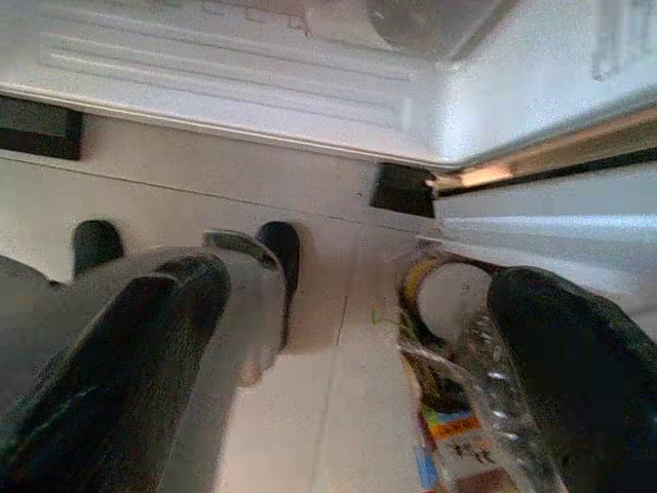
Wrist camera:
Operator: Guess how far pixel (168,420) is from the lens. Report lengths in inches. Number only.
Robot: 2.9
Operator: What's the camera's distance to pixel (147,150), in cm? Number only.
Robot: 64.8
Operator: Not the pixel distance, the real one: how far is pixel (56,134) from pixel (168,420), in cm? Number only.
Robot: 64.4
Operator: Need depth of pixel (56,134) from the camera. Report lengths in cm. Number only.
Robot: 58.2
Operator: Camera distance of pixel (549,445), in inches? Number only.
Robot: 3.3
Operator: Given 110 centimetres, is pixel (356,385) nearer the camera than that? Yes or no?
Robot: yes
